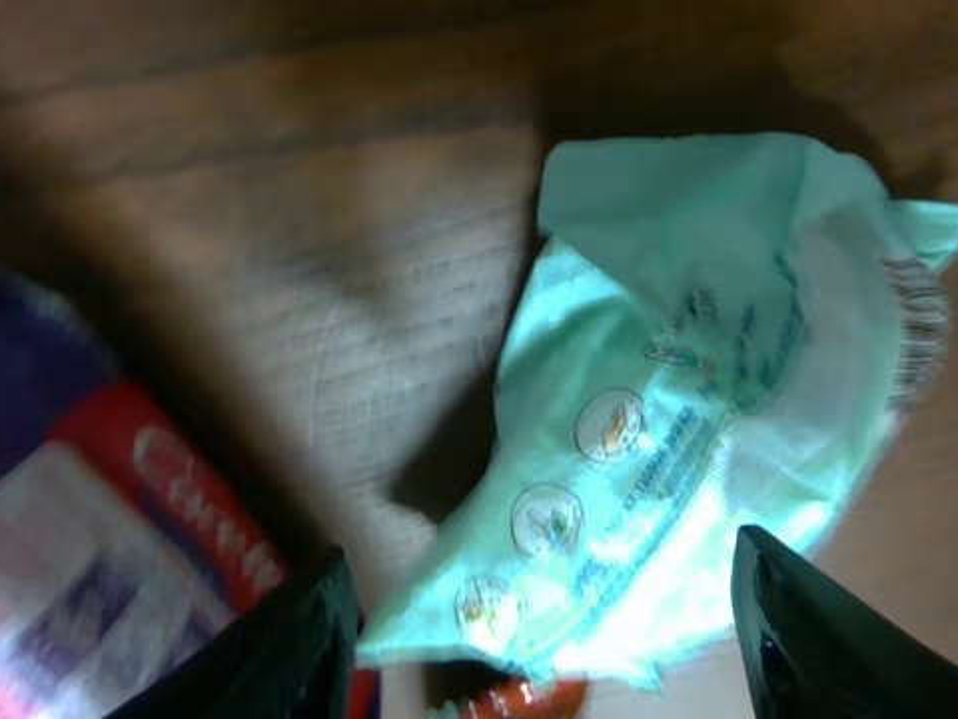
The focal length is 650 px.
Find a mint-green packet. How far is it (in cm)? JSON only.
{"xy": [725, 348], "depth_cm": 10.0}
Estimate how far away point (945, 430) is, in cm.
14.1
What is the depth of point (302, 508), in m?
0.14
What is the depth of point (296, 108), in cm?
10.4
